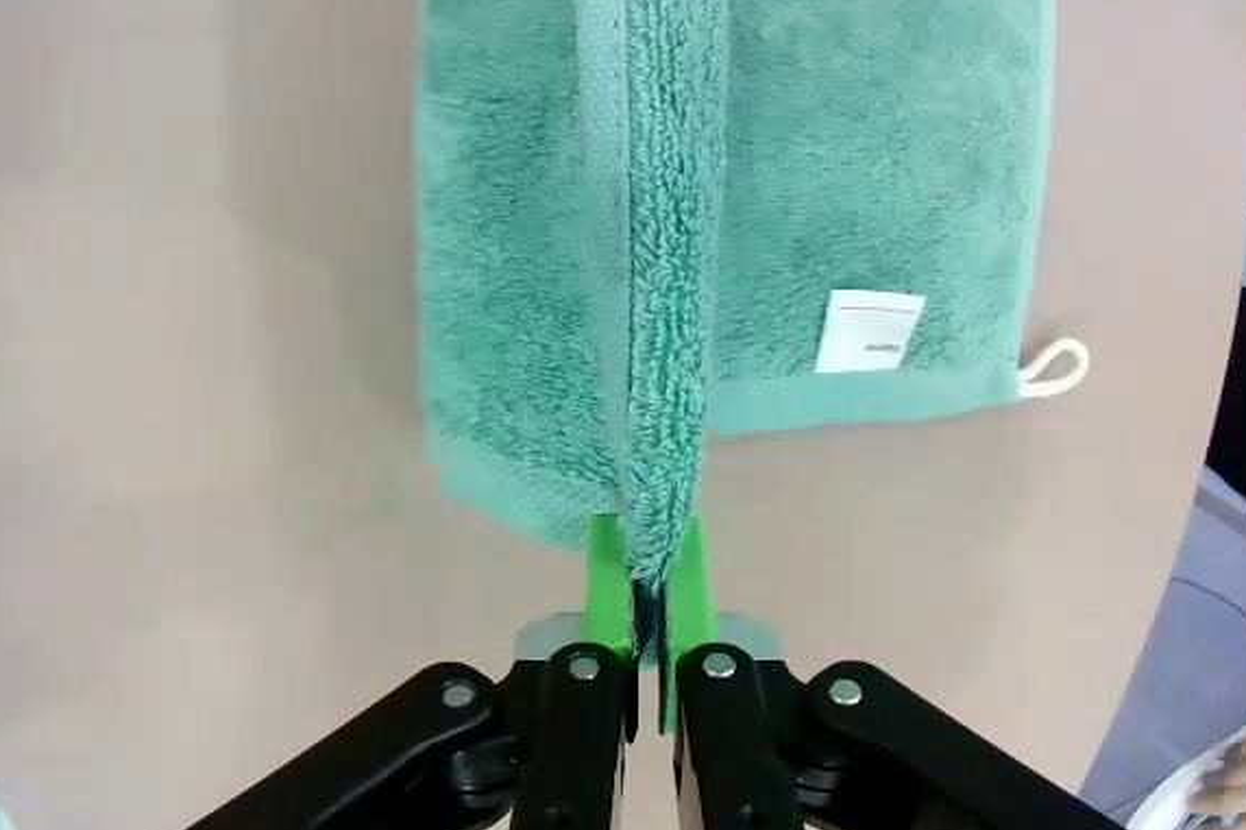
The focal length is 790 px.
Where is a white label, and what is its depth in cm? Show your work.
Position in the image: (874, 332)
Opposite edges: (867, 370), (873, 292)
Size in the image = √((873 - 867)² + (370 - 292)²) = 78 px
Real size ≈ 2.6 cm
Depth = focal length · real size / size in the image = 790 · 2.6 / 78 = 26.3 cm
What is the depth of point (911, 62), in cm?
22.6
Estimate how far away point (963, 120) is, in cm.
23.5
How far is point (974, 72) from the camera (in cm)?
23.1
